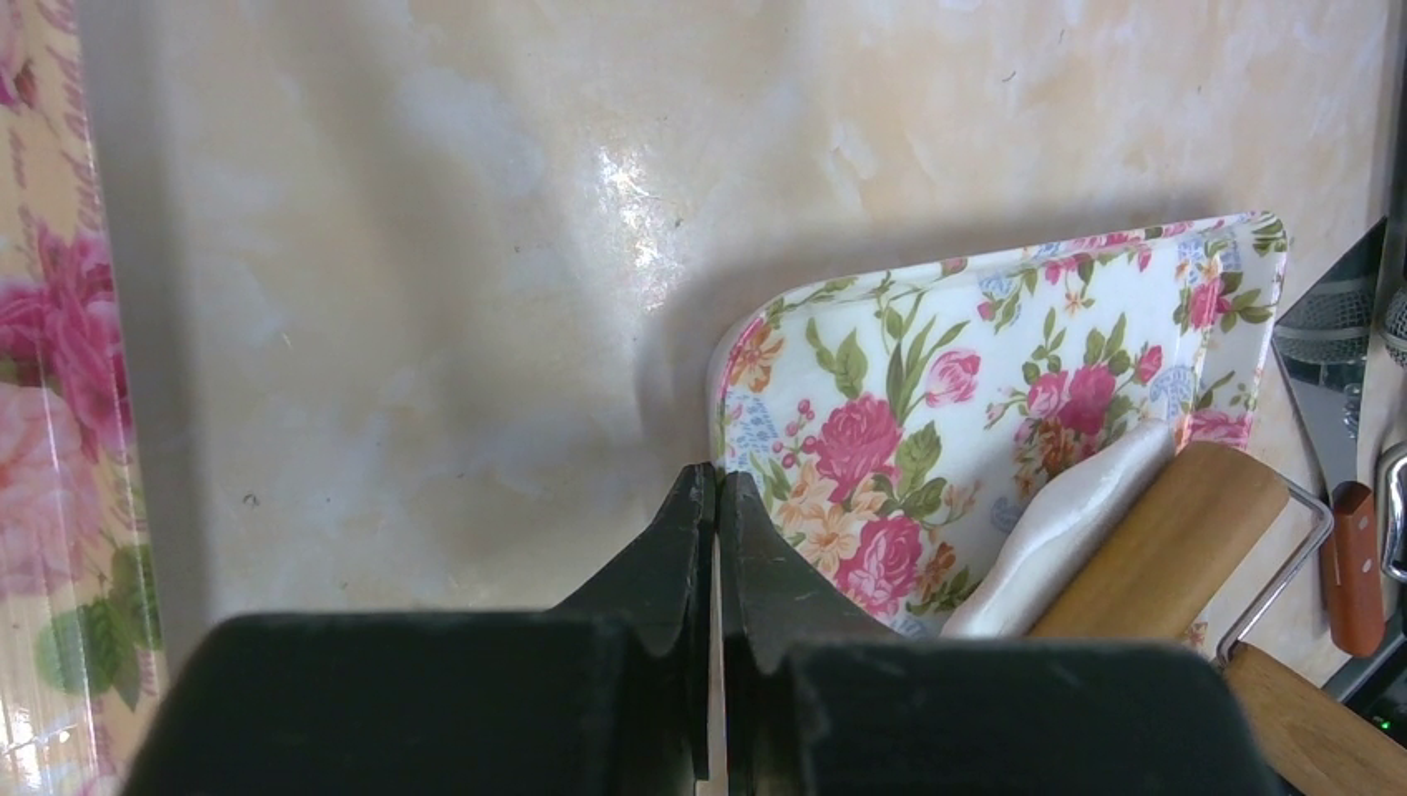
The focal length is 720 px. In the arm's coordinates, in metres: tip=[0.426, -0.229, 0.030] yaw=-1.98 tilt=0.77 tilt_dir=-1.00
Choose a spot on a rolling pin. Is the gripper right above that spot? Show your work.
Rolling pin: at (1208, 506)
Where the gripper would land: (689, 473)
Error right in the picture ≈ 0.152 m
Error up in the picture ≈ -0.026 m
Picture right, in the arm's axes = (cos(yaw), sin(yaw)) = (cos(-1.98), sin(-1.98)) = (-0.398, -0.917)
Picture up, in the arm's axes = (-sin(yaw), cos(yaw)) = (0.917, -0.398)
Move = error right · picture right + error up · picture up = 0.152 · (-0.398, -0.917) + (-0.026) · (0.917, -0.398) = (-0.084, -0.129) m
New position = tip + move = (0.426, -0.229) + (-0.084, -0.129) = (0.342, -0.358) m
Distance to move = √((-0.084)² + (-0.129)²) = 0.154 m
Lined up (within 0.02 m)? 0.154 ≥ 0.02, so no
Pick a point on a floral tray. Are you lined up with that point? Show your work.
Floral tray: at (921, 385)
Where the gripper would land: (689, 473)
Error right in the picture ≈ 0.065 m
Error up in the picture ≈ 0.013 m
Picture right, in the arm's axes = (cos(yaw), sin(yaw)) = (cos(-1.98), sin(-1.98)) = (-0.398, -0.917)
Picture up, in the arm's axes = (-sin(yaw), cos(yaw)) = (0.917, -0.398)
Move = error right · picture right + error up · picture up = 0.065 · (-0.398, -0.917) + 0.013 · (0.917, -0.398) = (-0.014, -0.065) m
New position = tip + move = (0.426, -0.229) + (-0.014, -0.065) = (0.412, -0.294) m
Distance to move = √((-0.014)² + (-0.065)²) = 0.066 m
Lined up (within 0.02 m)? 0.066 ≥ 0.02, so no
